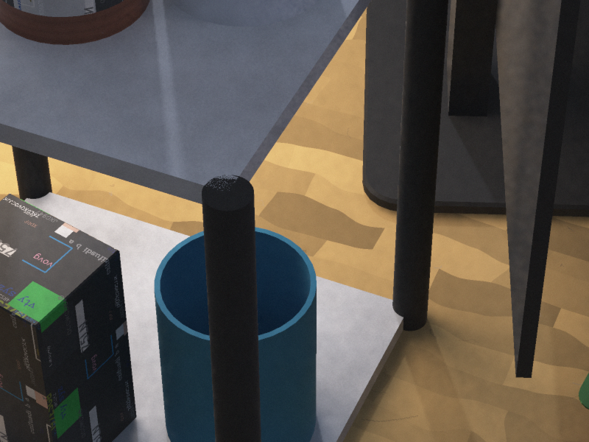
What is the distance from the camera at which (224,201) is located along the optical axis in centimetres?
70.7

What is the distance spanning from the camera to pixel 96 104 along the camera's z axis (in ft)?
2.456

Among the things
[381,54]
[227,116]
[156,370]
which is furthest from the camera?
[381,54]

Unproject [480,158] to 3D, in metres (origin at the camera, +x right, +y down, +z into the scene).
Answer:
(0.117, -0.040, 1.149)

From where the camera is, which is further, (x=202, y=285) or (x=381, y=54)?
(x=381, y=54)

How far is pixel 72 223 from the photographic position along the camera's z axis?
110.8 cm

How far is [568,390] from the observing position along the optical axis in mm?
1025

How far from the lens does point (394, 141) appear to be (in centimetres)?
116.1

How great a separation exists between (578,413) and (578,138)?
0.220 m

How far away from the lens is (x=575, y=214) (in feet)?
3.680

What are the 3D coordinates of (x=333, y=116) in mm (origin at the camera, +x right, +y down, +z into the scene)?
(25, -69, 1194)

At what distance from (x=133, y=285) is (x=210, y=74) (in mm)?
329

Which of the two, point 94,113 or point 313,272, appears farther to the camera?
point 313,272

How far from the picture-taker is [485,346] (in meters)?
1.049

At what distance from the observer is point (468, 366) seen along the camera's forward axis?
3.406ft

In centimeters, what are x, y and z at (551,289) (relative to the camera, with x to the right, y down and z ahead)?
(15.2, 4.1, 108.1)

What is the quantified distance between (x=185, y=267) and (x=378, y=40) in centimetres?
33.7

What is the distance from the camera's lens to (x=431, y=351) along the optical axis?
3.433 ft

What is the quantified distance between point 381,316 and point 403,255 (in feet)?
0.165

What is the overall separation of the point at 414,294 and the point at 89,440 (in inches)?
8.09

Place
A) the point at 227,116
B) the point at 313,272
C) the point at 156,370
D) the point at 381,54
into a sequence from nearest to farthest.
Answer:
the point at 227,116 < the point at 313,272 < the point at 156,370 < the point at 381,54

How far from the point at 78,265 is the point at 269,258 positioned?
112 millimetres

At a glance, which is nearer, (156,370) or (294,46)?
(294,46)
